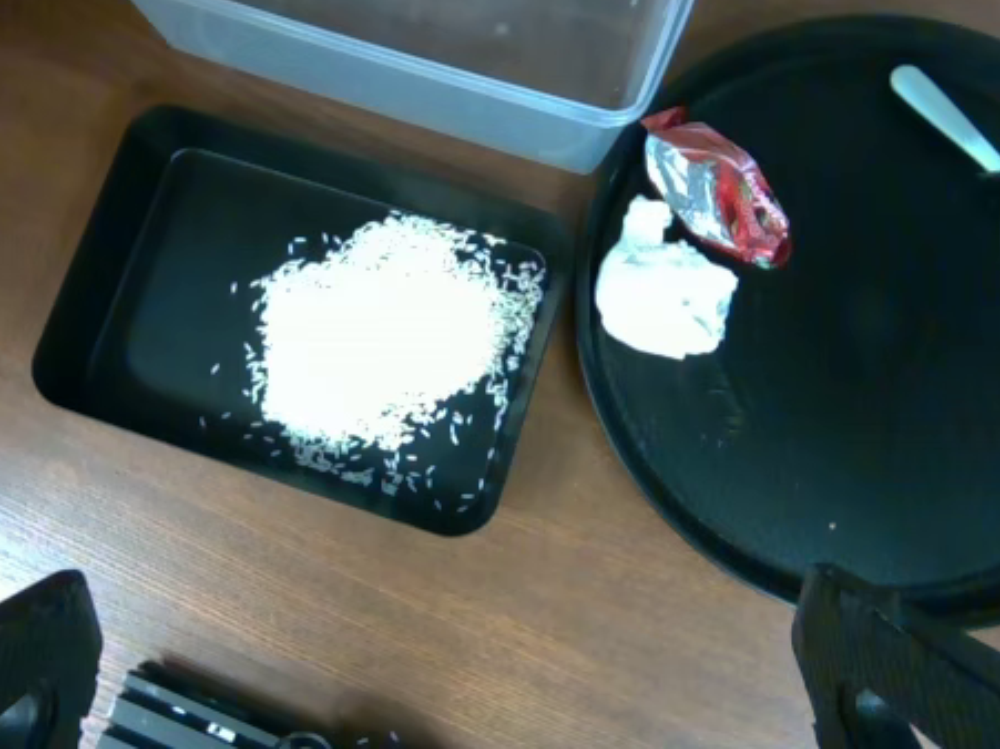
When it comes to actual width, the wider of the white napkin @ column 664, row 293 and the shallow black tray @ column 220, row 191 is the shallow black tray.
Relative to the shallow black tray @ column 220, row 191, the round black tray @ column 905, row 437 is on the right in the image.
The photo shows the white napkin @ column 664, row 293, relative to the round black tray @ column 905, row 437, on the left.
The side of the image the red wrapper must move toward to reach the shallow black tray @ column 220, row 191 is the left.
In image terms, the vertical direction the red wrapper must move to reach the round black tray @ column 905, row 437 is down.
